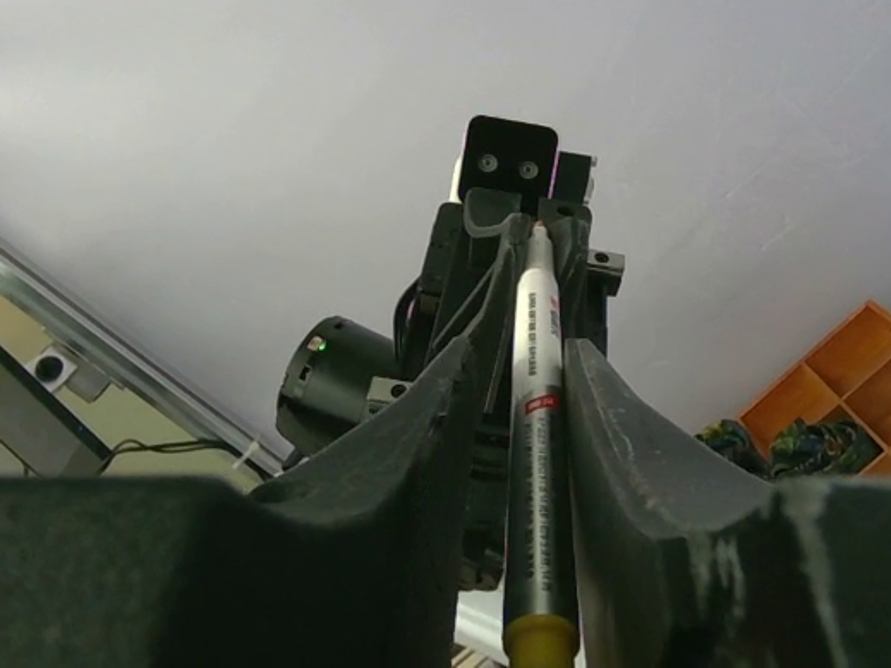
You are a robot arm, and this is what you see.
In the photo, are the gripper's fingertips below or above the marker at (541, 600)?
above

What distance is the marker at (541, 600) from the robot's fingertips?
60 millimeters

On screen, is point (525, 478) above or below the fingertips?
below

